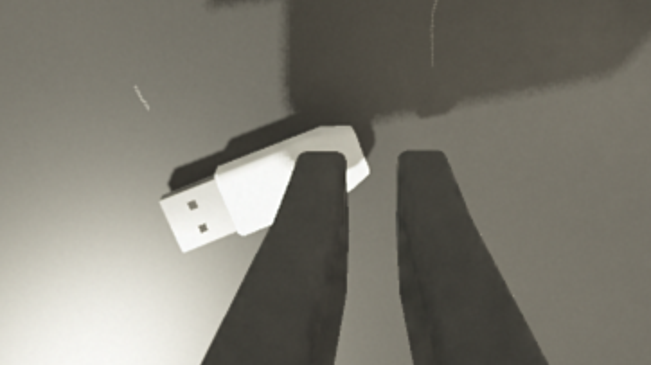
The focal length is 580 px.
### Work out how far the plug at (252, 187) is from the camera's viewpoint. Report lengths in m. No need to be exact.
~0.12 m

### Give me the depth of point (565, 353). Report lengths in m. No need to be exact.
~0.15 m

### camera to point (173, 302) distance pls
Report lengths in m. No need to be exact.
~0.13 m

